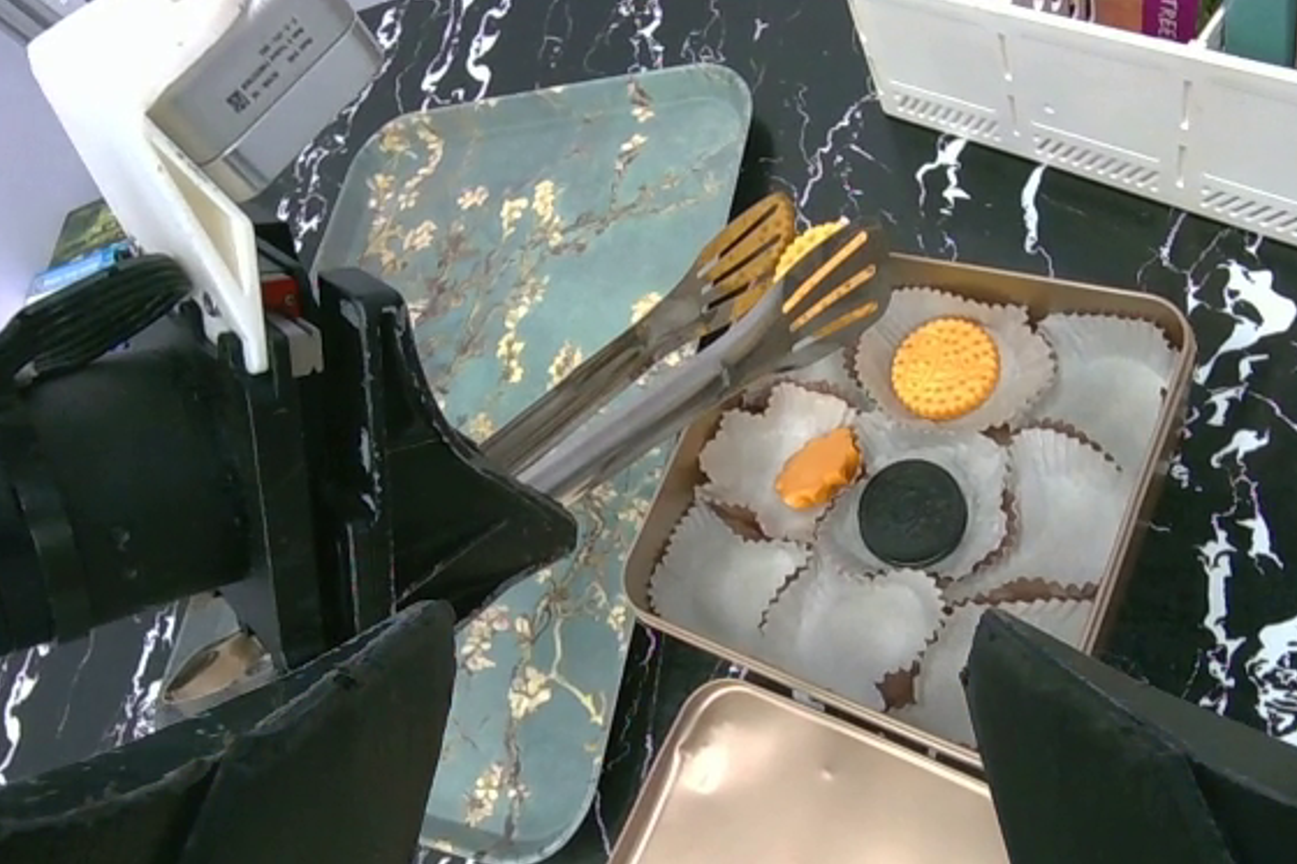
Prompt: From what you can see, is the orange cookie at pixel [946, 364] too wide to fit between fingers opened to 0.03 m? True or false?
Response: True.

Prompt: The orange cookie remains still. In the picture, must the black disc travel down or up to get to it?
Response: Up.

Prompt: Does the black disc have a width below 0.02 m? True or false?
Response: False.

